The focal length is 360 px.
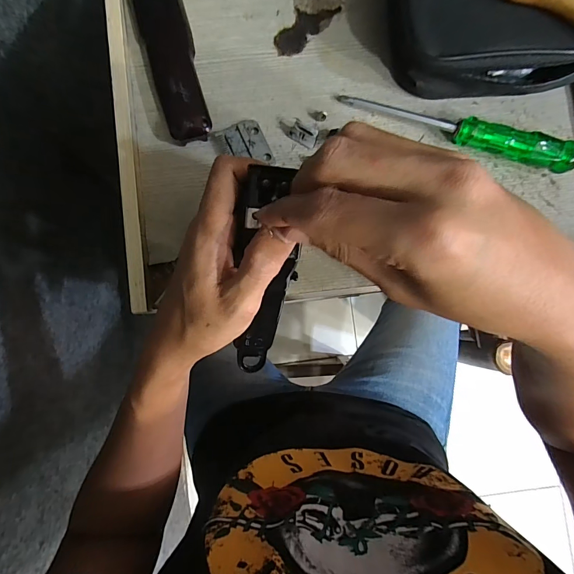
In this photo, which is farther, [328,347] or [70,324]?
[328,347]

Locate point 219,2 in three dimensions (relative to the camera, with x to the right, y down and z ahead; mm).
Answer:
(-58, -242, 301)

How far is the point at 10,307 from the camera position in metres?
0.444

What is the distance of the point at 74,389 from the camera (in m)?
0.559

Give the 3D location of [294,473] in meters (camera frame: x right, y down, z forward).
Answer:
(0.007, 0.193, 0.373)

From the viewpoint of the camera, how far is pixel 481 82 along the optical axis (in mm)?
279

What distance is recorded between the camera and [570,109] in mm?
306

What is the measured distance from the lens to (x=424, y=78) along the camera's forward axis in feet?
0.929

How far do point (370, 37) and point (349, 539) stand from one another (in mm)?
411

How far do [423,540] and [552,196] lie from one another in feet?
0.955

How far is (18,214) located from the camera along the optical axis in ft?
1.607

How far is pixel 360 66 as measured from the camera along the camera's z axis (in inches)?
11.99

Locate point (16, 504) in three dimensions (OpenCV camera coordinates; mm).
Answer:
(-318, 255, 411)

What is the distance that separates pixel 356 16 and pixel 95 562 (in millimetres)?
542

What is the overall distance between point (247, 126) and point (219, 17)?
99 millimetres

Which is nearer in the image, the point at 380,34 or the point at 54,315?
the point at 380,34

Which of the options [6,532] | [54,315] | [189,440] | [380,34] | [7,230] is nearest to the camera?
[380,34]

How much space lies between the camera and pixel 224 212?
0.216 m

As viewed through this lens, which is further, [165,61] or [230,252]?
[165,61]

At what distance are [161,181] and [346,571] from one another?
1.067 feet

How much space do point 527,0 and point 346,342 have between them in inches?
38.21

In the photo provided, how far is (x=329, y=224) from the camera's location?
0.158 metres

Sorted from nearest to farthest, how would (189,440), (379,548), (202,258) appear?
1. (202,258)
2. (379,548)
3. (189,440)
